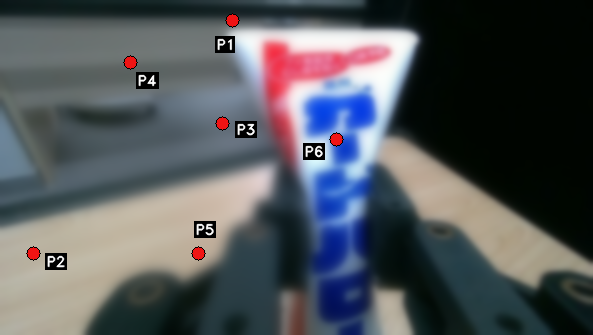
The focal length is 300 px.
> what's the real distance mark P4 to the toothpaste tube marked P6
1.297 meters
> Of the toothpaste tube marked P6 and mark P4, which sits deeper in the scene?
mark P4
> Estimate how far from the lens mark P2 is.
0.288 meters
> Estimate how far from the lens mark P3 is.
1.772 meters
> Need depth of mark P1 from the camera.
1.210 meters
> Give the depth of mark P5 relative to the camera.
0.306 meters
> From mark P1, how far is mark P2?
1.142 meters
